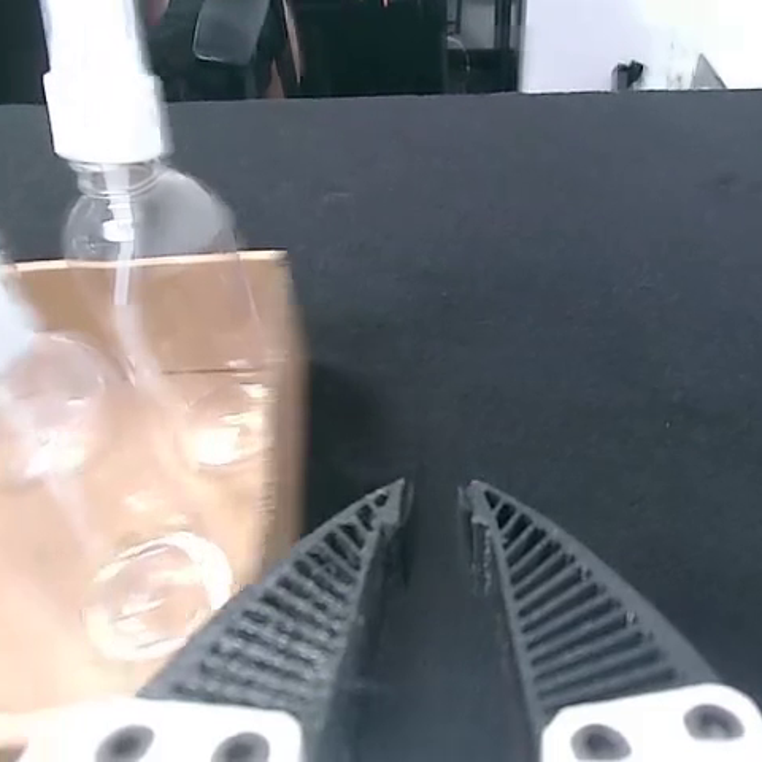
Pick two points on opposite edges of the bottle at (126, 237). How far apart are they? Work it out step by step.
True span ≈ 4.1 cm
Edge pixels: (69, 264), (214, 197)
Span in the image = sqrt((214 - 69)^2 + (264 - 197)^2) = 160 px
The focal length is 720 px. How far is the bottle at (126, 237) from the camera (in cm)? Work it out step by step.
Distance = focal length * true span / span in the image = 720 * 4.1 / 160 = 18.4 cm
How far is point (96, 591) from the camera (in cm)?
21.2
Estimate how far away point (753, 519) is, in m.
0.225
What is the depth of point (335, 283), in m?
0.309
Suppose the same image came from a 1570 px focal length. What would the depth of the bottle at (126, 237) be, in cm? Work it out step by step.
Distance = focal length * true span / span in the image = 1570 * 4.1 / 160 = 40.2 cm
